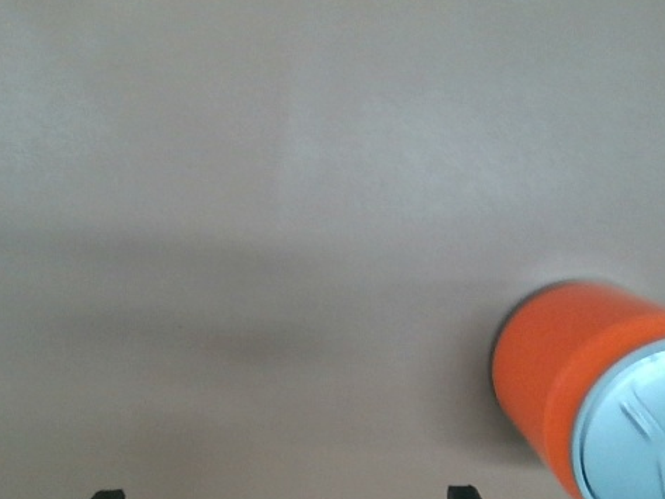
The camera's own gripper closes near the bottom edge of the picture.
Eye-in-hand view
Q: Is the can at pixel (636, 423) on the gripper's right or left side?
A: Pretty sure it's right.
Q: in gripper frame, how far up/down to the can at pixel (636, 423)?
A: It's 5.9cm down.
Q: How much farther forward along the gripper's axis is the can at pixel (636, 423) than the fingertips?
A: Approximately 22.2cm.
